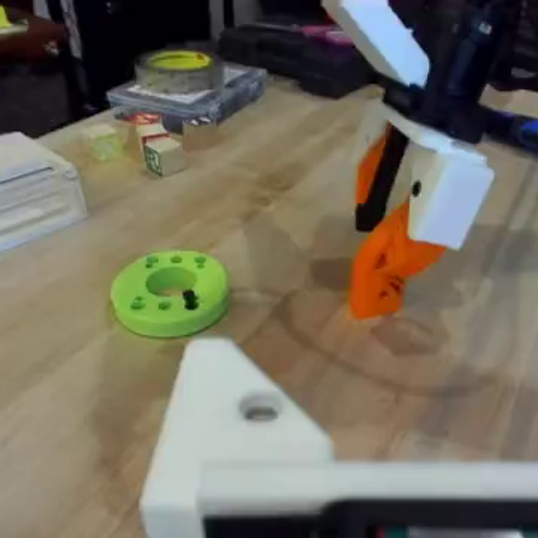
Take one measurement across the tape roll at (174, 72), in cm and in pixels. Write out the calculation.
Real size ≈ 10.6 cm
Edge pixels: (136, 71), (221, 71)
Size in pixels = 221 − 136 = 85 px
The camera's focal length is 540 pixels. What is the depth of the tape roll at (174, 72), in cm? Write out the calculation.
Depth = focal length × real size ÷ size in pixels = 540 × 10.6 ÷ 85 = 67.3 cm
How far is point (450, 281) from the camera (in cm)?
47.2
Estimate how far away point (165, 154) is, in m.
0.58
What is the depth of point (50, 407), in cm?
34.3
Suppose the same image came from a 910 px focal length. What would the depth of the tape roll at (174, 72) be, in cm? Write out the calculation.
Depth = focal length × real size ÷ size in pixels = 910 × 10.6 ÷ 85 = 113.5 cm
